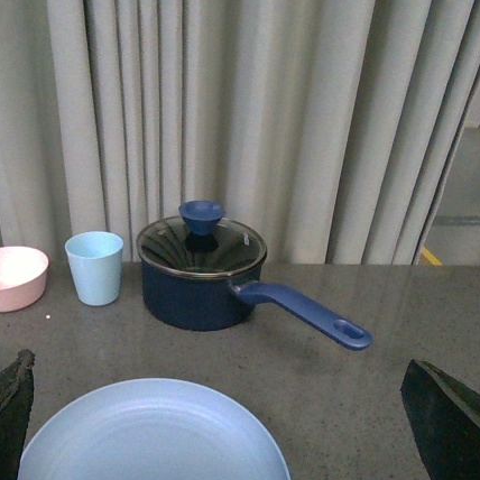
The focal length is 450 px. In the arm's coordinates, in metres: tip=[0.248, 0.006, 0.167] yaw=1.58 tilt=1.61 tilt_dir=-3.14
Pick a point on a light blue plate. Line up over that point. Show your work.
Light blue plate: pixel (149, 470)
Where the gripper would land: below the image
Error right in the image ≈ -0.038 m
Error up in the image ≈ 0.185 m
Image right, in the arm's axes = (cos(yaw), sin(yaw)) = (cos(1.58), sin(1.58)) = (-0.009, 1.000)
Image up, in the arm's axes = (-sin(yaw), cos(yaw)) = (-1.000, -0.009)
Move = error right × image right + error up × image up = -0.038 × (-0.009, 1.000) + 0.185 × (-1.000, -0.009) = (-0.185, -0.040) m
New position = tip + move = (0.248, 0.006) + (-0.185, -0.040) = (0.063, -0.034) m
Length of the move = √((-0.185)² + (-0.040)²) = 0.189 m
Already lined up (within 0.02 m)? 0.189 ≥ 0.02, so no
